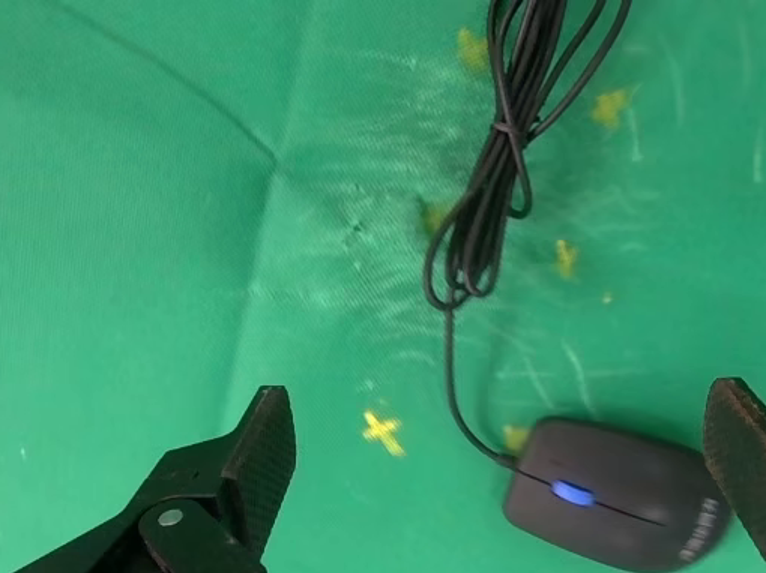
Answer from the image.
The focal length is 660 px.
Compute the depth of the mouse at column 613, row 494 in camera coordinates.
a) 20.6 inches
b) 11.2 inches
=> b
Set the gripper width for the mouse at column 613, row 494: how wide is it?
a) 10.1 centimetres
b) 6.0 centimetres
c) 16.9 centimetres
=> b
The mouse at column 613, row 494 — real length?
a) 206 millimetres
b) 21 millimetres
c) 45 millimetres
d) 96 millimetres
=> d
